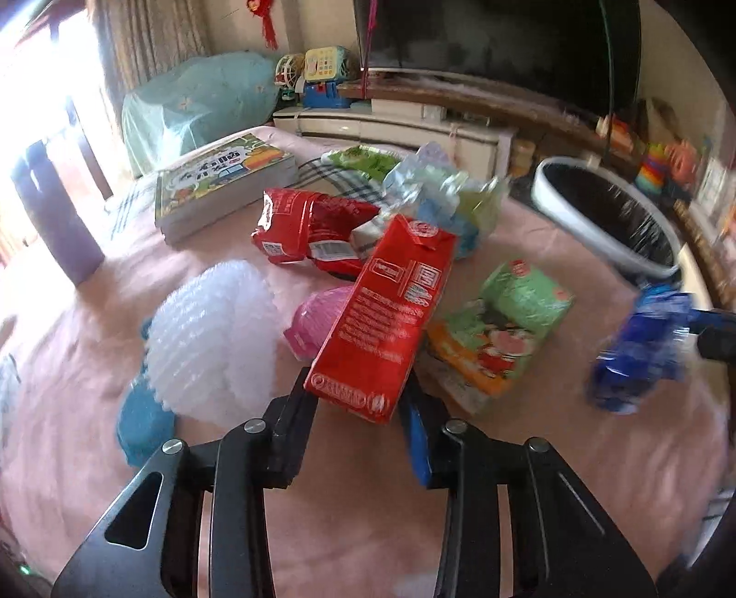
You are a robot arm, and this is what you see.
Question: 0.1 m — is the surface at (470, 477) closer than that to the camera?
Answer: Yes

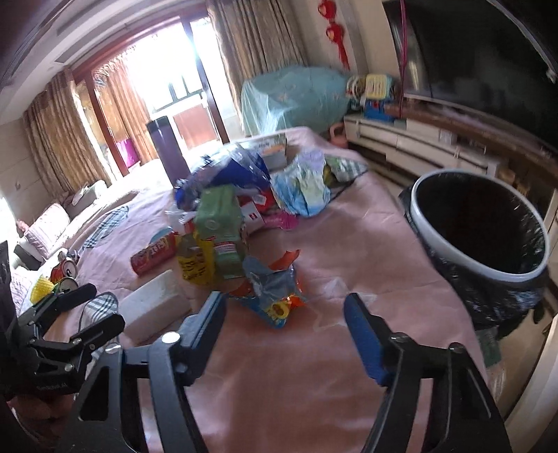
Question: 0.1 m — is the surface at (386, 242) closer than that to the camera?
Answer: No

